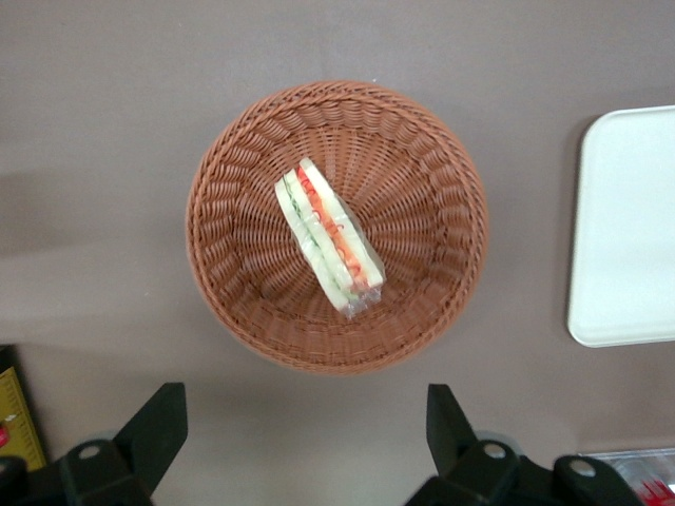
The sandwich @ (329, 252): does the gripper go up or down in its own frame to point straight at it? up
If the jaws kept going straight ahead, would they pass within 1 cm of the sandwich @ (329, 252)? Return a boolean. false
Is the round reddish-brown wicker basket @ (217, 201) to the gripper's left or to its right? left
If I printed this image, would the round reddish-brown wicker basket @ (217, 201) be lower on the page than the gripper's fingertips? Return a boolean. false
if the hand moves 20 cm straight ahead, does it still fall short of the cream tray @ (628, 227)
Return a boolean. true
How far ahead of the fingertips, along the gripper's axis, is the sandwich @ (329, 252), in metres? 0.192 m
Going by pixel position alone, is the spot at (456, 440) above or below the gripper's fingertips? below
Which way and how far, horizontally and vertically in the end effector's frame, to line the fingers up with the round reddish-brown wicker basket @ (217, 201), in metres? left by 0.107 m, then up by 0.067 m
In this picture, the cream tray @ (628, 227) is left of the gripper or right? right
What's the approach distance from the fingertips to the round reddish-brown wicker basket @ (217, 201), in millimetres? 255 mm
